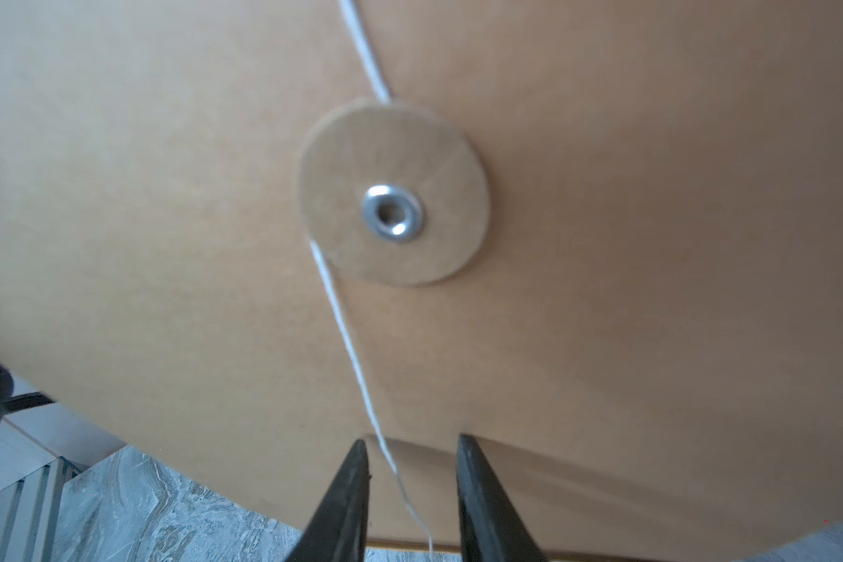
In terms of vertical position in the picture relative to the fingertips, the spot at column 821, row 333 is further up.
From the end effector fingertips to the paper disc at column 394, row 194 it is 3.0 inches.
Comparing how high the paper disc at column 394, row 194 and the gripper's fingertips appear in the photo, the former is higher.
